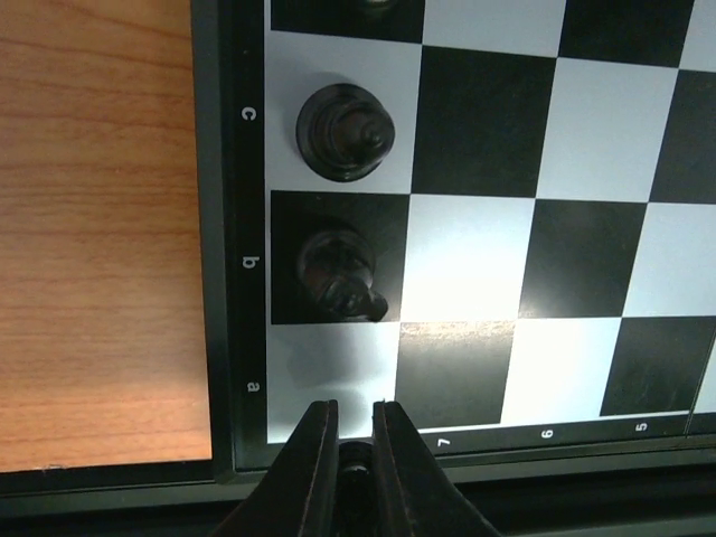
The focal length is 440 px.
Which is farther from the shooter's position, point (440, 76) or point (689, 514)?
point (689, 514)

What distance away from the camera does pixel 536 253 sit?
0.110 m

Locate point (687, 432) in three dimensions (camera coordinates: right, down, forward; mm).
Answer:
(104, 51, 136)

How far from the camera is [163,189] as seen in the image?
0.107 m

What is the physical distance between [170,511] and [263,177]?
12.6cm

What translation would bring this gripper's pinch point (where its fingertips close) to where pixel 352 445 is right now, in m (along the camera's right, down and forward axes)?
(-0.001, 0.004, 0.000)

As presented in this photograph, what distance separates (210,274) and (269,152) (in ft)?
0.098

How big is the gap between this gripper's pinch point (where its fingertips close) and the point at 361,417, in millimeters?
20

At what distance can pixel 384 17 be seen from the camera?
8.9 cm

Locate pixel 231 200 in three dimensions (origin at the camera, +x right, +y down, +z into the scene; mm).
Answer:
(-27, -15, 95)

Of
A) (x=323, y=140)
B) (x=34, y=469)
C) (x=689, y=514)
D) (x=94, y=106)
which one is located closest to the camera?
(x=323, y=140)

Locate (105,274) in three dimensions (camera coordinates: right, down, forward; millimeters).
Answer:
(-63, 1, 110)

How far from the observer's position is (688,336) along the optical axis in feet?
0.409

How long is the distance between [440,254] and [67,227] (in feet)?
0.297

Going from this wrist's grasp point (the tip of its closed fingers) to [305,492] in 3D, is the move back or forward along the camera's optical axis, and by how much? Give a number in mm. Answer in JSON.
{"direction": "back", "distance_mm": 38}

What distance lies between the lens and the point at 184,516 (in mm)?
151

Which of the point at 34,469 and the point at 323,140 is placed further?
the point at 34,469

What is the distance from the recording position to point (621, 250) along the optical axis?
113 mm

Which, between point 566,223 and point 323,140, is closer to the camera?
point 323,140

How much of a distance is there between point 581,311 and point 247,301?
8.7 centimetres

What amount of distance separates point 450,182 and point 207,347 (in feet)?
0.225

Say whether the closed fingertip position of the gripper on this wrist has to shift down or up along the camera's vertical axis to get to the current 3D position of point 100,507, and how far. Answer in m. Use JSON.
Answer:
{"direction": "down", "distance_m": 0.045}

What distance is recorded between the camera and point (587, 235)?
0.110 metres

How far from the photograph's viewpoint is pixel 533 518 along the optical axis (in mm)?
158

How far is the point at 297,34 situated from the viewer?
8.7cm

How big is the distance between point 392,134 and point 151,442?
0.363 feet

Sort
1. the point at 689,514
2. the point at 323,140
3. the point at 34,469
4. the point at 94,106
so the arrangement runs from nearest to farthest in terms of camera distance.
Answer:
1. the point at 323,140
2. the point at 94,106
3. the point at 34,469
4. the point at 689,514
